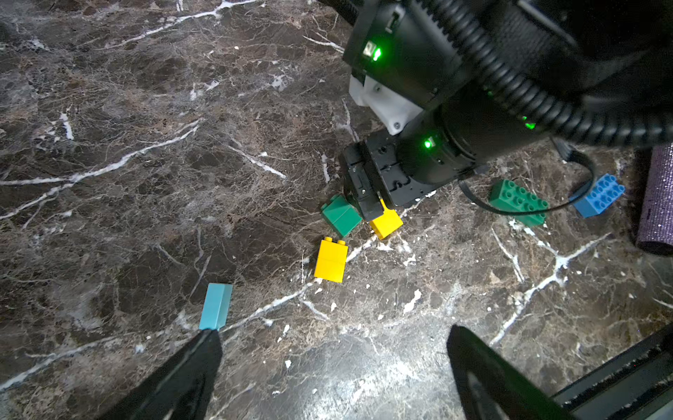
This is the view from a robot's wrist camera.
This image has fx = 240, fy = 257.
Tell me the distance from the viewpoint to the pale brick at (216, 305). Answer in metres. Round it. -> 0.22 metres
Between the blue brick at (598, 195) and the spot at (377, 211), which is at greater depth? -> The blue brick at (598, 195)
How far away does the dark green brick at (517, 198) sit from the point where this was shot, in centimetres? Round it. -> 31 centimetres
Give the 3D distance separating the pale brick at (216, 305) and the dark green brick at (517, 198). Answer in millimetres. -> 375 millimetres
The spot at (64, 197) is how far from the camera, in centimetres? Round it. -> 27 centimetres
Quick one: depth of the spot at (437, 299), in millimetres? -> 281 millimetres
